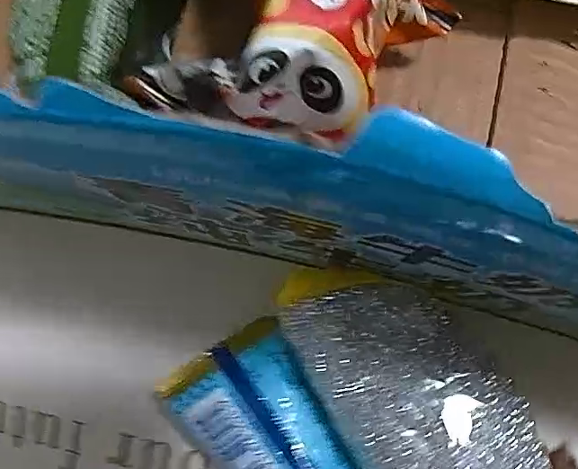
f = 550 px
Tell me the distance from the viewpoint to the point at (88,65). [centimeters] Roughly is fine. Answer: about 13 cm
How far off is the point at (151,245) from whoever took this picture, in centimeters? Roughly is fine. Answer: about 18 cm
What is the depth value of the point at (419,13), in centimeters? Roughly is fine. Answer: about 16 cm
how much deeper in the frame is the point at (503,74) than the point at (482,371)
[centimeters] Roughly is fine. Answer: about 4 cm
What's the z-distance of the point at (235,405) from the camera, in centimeters? Roughly is fine. Answer: about 15 cm
Report the depth value at the point at (382,261). [centimeters] Roughly is fine. Answer: about 13 cm
Find the real distance, not the image one, between the point at (382,261) and the point at (503,74). [centimeters] Roughly is fine. Answer: about 10 cm
